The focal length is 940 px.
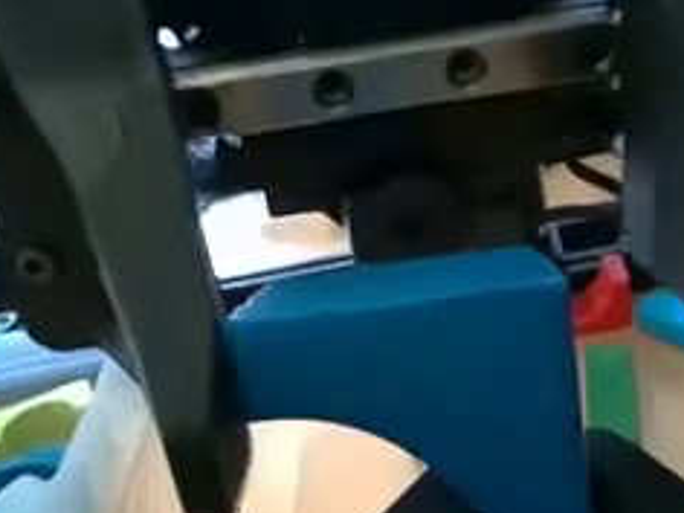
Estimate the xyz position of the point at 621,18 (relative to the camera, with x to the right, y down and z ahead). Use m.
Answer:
(0.042, -0.035, 0.140)

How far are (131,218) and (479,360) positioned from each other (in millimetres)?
39

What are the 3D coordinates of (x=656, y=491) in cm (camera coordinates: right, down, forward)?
(2.9, 2.1, 8.3)

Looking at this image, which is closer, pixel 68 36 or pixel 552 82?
pixel 68 36

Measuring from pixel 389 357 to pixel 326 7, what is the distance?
0.079 meters

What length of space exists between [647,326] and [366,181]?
0.359m

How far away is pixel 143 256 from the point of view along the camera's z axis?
0.303 feet

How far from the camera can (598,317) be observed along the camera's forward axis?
1.600ft

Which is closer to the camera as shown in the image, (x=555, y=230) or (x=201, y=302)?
(x=201, y=302)

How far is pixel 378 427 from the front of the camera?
83 mm

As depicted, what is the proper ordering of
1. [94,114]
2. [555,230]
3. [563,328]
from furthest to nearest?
[555,230] → [94,114] → [563,328]

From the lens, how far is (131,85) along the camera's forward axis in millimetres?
114

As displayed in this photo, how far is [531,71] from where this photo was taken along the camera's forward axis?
147mm

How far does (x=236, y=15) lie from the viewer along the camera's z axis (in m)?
0.145

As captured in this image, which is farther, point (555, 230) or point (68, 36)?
point (555, 230)

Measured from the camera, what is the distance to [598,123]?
6.19 inches

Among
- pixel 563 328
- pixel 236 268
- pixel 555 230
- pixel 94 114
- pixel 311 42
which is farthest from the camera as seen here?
pixel 236 268

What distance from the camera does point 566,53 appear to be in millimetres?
146

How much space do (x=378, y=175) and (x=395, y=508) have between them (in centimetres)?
8.8

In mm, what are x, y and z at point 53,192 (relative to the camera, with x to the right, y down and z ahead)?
(-40, -9, 134)

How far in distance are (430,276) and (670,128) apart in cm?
5.1

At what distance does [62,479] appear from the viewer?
41.0cm

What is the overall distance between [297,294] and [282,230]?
1.933ft
